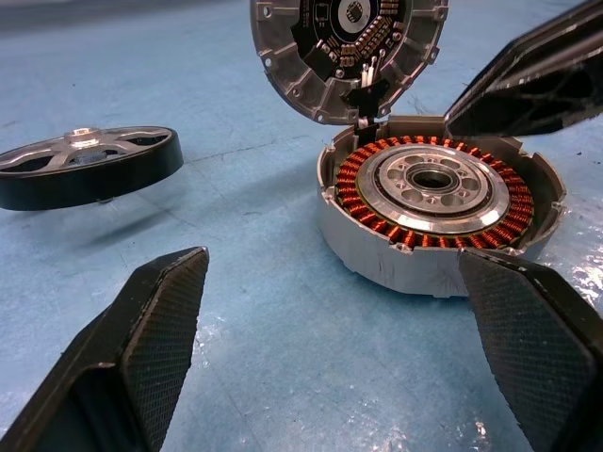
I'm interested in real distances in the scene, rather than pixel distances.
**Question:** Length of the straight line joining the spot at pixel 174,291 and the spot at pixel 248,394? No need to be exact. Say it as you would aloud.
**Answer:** two inches

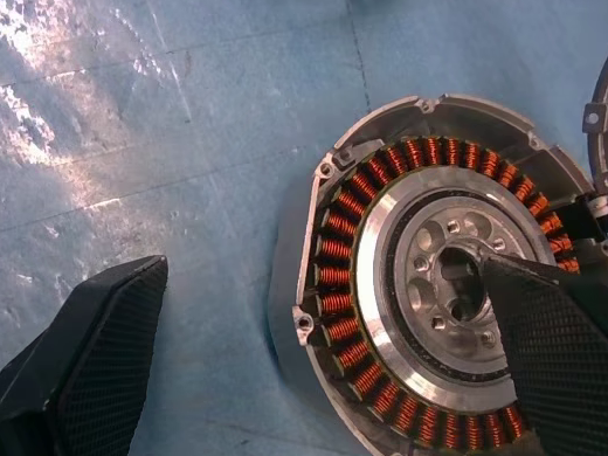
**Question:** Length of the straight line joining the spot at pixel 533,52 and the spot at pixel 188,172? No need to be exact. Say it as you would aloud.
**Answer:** six inches

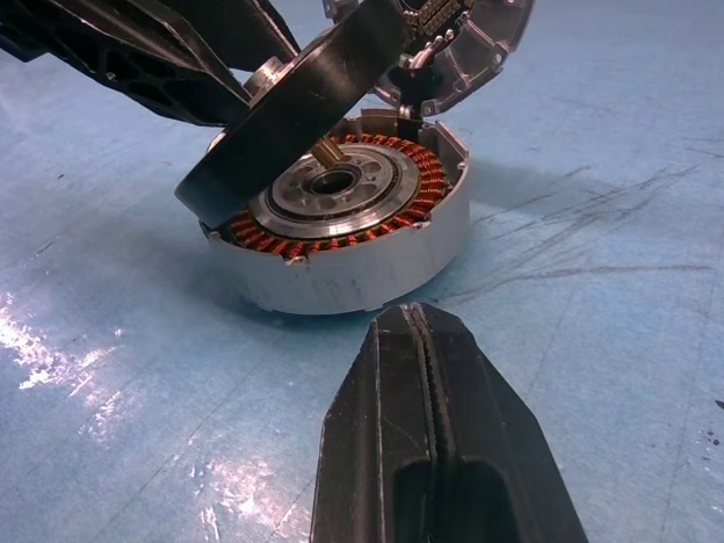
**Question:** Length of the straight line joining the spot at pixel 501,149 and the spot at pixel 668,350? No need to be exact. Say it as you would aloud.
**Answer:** five inches

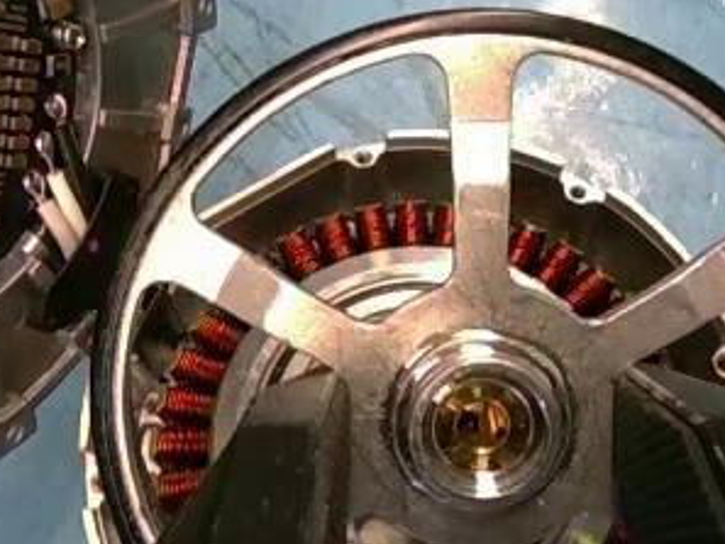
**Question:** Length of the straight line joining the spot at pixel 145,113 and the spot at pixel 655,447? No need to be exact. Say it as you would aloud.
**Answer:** three inches

